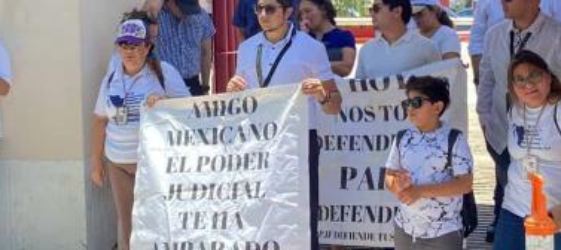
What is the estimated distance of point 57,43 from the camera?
631 centimetres

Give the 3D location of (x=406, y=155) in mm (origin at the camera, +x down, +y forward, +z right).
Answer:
(145, 4618, 608)

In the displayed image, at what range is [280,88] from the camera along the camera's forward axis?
5.09m

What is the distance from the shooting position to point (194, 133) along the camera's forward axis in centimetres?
530

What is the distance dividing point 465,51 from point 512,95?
21.8 meters

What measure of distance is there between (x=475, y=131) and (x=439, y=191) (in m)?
8.49

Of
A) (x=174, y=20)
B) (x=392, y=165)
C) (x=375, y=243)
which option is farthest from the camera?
(x=174, y=20)

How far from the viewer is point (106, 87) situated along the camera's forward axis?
5681 millimetres

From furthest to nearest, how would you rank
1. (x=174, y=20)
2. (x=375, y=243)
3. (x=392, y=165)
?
(x=174, y=20) > (x=375, y=243) > (x=392, y=165)

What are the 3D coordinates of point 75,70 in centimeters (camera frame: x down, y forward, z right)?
(-36, 629, -136)

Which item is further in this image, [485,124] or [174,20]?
[174,20]

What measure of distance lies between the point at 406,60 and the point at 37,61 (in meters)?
2.50

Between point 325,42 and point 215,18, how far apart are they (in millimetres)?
2821

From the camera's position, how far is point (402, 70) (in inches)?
219

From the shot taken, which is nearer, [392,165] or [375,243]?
[392,165]

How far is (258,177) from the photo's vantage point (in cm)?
512

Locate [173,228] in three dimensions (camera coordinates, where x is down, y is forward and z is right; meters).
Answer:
(0.56, 5.23, -0.58)

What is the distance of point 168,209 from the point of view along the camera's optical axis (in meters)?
5.25

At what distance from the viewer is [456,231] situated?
4.64 metres

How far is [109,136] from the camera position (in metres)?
5.70

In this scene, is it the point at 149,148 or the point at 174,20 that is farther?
the point at 174,20

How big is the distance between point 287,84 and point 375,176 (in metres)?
0.81

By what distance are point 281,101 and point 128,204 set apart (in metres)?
1.31
